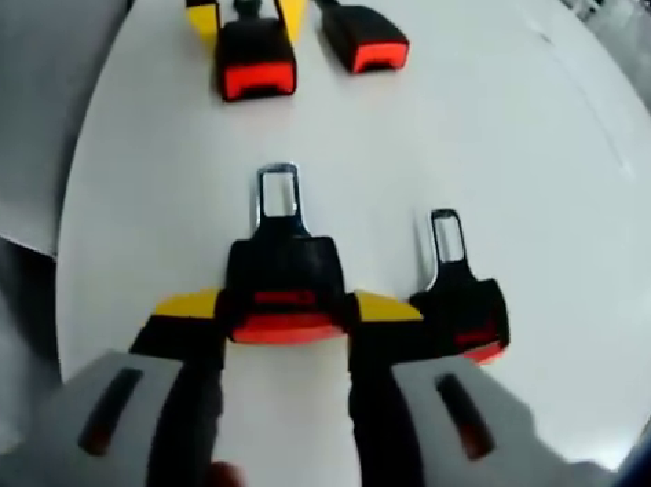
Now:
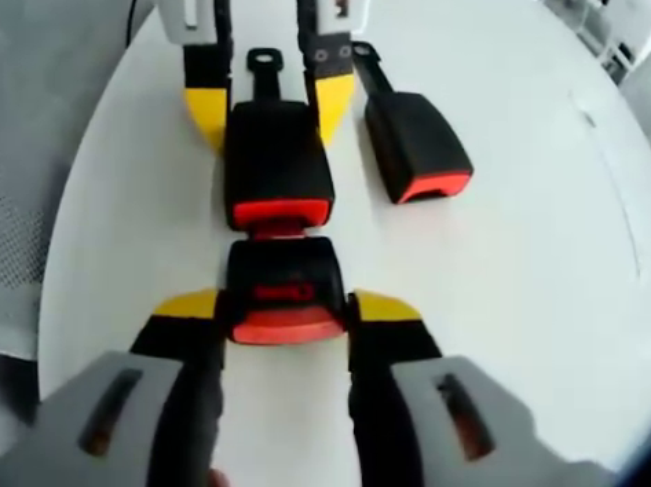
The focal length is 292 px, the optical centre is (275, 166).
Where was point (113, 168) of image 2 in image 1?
[130, 82]
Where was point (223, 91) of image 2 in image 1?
[213, 6]
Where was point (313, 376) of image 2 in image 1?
[304, 196]
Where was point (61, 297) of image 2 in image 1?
[86, 179]
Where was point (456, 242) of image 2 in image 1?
[410, 101]
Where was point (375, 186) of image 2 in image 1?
[334, 66]
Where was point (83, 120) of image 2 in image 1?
[97, 65]
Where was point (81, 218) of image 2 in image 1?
[105, 119]
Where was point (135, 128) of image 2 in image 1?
[145, 56]
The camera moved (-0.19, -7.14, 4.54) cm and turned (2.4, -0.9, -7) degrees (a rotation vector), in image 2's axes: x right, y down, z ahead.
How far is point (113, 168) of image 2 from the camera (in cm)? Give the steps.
Match in image 1: (130, 82)
Lens distortion: too large to triangulate
Estimated depth: about 16.2 cm
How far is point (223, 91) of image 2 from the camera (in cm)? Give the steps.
Match in image 1: (213, 6)
Lens distortion: too large to triangulate
Estimated depth: about 13.6 cm
